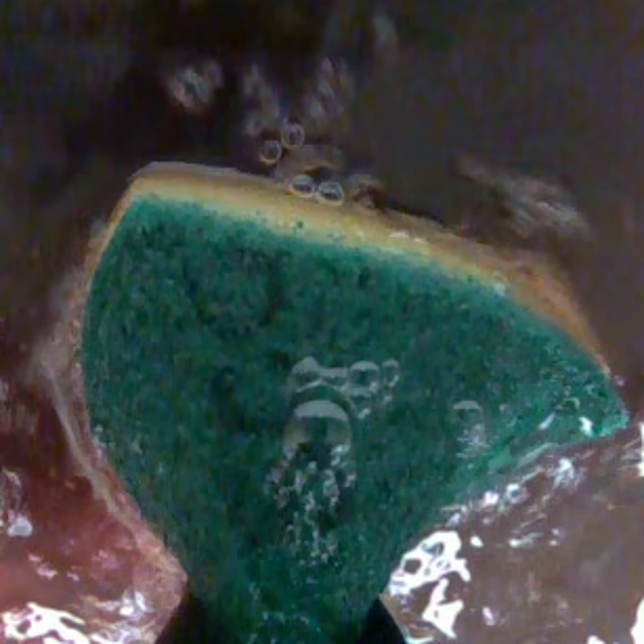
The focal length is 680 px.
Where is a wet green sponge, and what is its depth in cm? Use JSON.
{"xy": [338, 361], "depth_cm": 7.4}
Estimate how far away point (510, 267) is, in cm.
8.1
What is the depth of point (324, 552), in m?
0.074
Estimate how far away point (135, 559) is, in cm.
9.3
